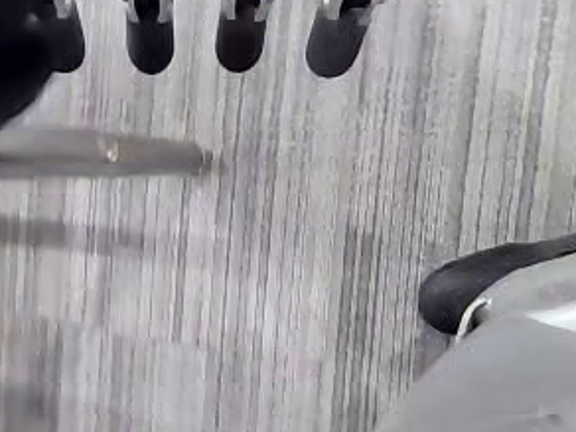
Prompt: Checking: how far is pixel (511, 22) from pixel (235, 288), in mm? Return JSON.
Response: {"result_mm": 356}

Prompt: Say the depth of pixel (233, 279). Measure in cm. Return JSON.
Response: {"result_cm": 64.2}

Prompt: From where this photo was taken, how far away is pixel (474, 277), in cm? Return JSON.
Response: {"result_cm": 55.4}

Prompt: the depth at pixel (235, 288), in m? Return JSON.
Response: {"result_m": 0.642}

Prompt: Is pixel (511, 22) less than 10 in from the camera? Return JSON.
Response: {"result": false}

